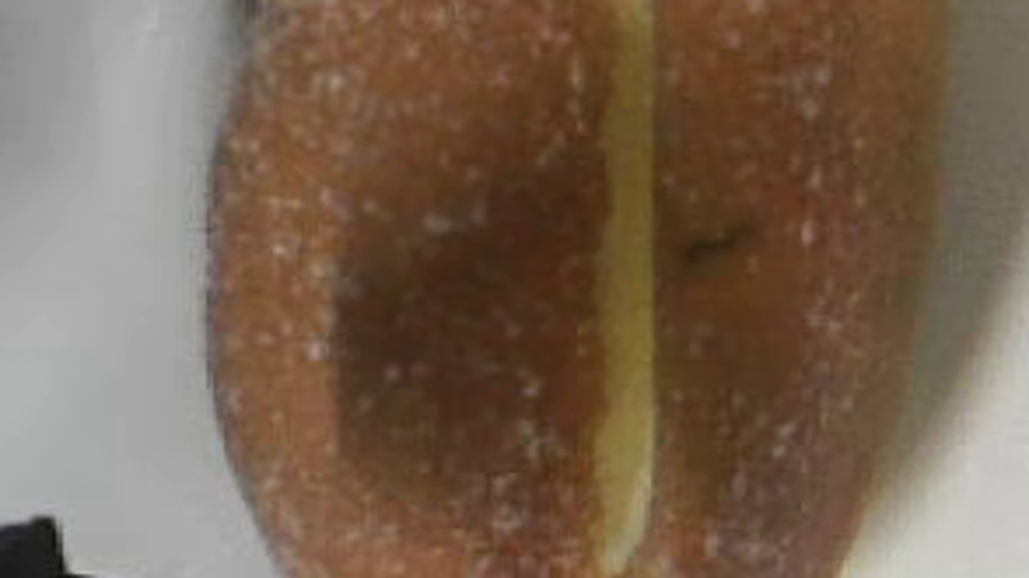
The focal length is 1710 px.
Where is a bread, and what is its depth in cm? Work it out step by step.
Pixel: (572, 176)
Edge pixels: (227, 131), (932, 175)
Size in pixels = √((932 - 227)² + (175 - 131)²) = 706 px
True size ≈ 6.3 cm
Depth = focal length × true size / size in pixels = 1710 × 6.3 / 706 = 15.3 cm
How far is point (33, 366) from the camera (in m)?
0.180
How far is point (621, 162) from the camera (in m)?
0.139
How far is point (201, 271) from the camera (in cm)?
17.8
